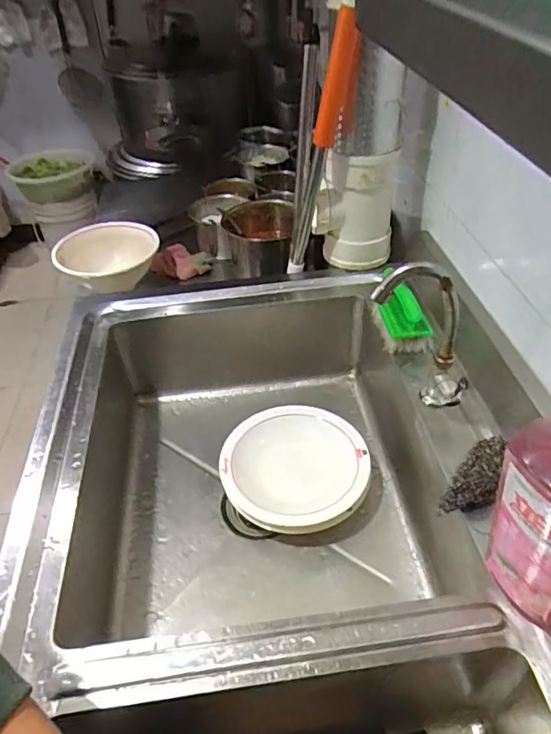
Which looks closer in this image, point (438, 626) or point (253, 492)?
point (438, 626)

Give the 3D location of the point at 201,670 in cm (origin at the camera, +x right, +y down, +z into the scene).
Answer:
(-6.3, 25.7, 45.5)

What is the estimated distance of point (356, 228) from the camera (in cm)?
87.5

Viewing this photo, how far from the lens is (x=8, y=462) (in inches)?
78.89

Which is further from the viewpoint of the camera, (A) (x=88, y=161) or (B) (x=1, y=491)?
(A) (x=88, y=161)

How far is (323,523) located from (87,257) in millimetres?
749

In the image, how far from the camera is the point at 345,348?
92.1 centimetres

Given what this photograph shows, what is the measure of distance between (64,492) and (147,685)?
0.794 ft

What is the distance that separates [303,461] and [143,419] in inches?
12.34

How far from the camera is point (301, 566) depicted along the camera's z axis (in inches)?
28.04

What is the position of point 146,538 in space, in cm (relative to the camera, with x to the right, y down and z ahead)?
(-18.1, 24.1, 75.2)

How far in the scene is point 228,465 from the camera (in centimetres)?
77.0

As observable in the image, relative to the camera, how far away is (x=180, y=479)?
828 millimetres

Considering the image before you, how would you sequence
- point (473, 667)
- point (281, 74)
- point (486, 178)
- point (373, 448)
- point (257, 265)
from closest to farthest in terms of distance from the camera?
point (473, 667) → point (486, 178) → point (373, 448) → point (257, 265) → point (281, 74)

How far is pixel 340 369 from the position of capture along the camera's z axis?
0.947 metres

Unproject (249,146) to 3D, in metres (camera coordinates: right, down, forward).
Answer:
(-0.068, -0.573, 1.393)

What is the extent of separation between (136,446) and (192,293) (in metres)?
0.265

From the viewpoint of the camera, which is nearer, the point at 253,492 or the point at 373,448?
the point at 253,492

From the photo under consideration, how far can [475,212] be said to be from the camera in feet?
2.653

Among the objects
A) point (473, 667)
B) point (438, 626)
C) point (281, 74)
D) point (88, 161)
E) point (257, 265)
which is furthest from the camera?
point (88, 161)

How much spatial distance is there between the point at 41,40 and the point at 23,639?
2.446 meters

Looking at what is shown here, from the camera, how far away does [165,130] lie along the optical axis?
1757mm

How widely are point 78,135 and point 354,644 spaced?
2.454 m
